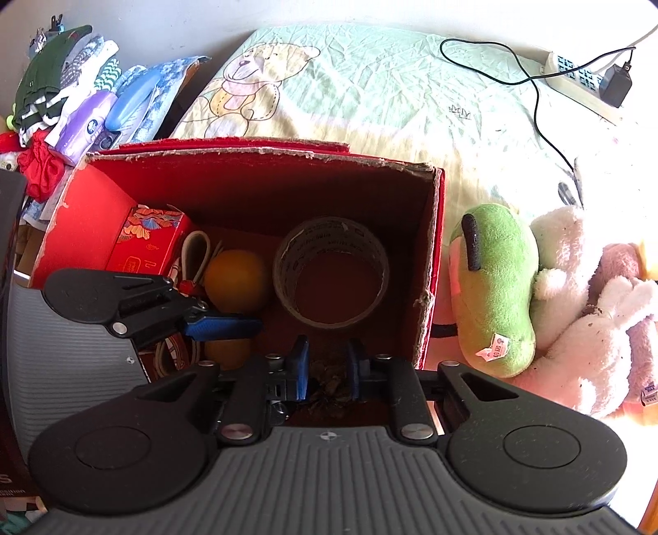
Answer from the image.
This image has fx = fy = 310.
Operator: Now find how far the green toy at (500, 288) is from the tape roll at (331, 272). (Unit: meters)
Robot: 0.145 meters.
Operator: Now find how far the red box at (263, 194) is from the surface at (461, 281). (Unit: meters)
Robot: 0.155 meters.
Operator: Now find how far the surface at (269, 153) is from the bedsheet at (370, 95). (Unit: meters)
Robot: 0.259 meters.
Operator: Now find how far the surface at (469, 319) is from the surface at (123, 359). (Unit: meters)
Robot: 0.198 meters.
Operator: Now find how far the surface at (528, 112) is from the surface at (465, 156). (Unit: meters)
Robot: 0.154 meters.
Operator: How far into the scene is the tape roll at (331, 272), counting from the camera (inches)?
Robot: 10.8 inches.
